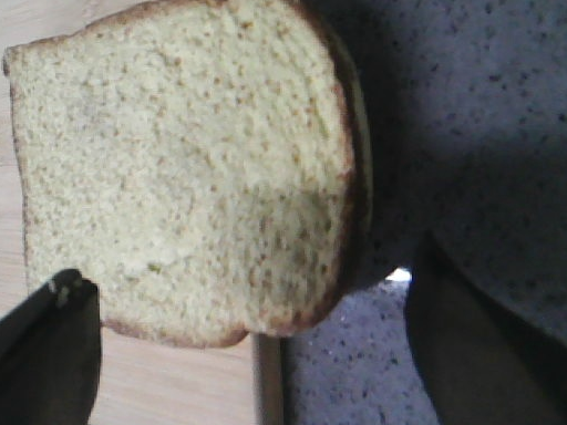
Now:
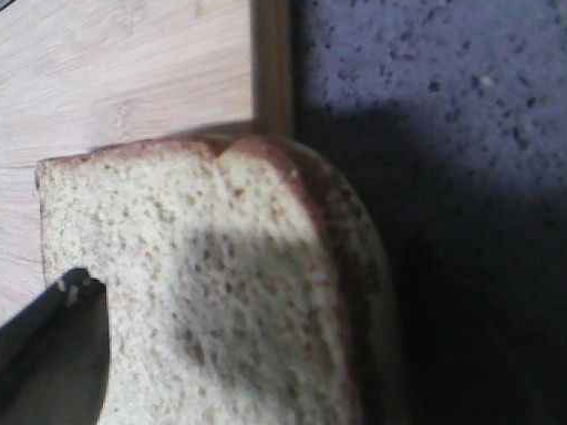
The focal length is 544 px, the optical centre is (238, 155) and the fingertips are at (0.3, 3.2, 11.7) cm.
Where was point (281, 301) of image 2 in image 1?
[286, 97]
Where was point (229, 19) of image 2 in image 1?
out of view
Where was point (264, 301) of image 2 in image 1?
[271, 101]
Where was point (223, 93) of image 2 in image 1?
out of view
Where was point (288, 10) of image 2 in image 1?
out of view
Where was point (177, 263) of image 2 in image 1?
[185, 96]
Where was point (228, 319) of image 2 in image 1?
[239, 124]
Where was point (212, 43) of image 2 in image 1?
out of view
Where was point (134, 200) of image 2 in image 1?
[135, 56]
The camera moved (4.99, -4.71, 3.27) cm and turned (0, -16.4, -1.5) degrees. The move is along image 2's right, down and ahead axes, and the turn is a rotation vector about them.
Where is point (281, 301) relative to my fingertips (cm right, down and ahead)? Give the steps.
In image 1: (286, 97)
Lens distortion: small
Without the rotation = (286, 97) rotated by (0, 16.4, 1.5) degrees = (453, 96)
Shift in y = 96 - 301 = -205 px
Pixels from centre = 96 - 155 = -59 px
Depth = (focal length * move down - pixels from centre * move ahead) / shift = (544 * (-4.71) - (-59) * 3.27) / (-205) = (-2562.24 - (-192.93)) / (-205) = -2369.31 / (-205) = 11.6 cm
Right of the camera = (x - centre x) * depth / focal length = (281 - 238) * 11.6 / 544 = 0.9 cm
Down from the camera = (y - centre y) * depth / focal length = (301 - 155) * 11.6 / 544 = 3.1 cm
From the fingertips = (right, down, depth) - fingertips = (0.9, 3.1, 11.6) - (0.3, 3.2, 11.7) = (0.6, -0.1, -0.1) cm
Would the fingertips close on that exact spot? yes
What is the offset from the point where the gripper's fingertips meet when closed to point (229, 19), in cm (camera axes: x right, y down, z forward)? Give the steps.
In image 1: out of view, so can't triangulate
Depth by eye ~ 15.2 cm
Right of the camera = (x - centre x) * depth / focal length = (229 - 238) * 15.2 / 544 = -0.3 cm
Down from the camera = (y - centre y) * depth / focal length = (19 - 155) * 15.2 / 544 = -3.8 cm
From the fingertips = (right, down, depth) - fingertips = (-0.3, -3.8, 15.2) - (0.3, 3.2, 11.7) = (-0.6, -7.0, 3.5) cm
Would the fingertips close on that exact spot? no
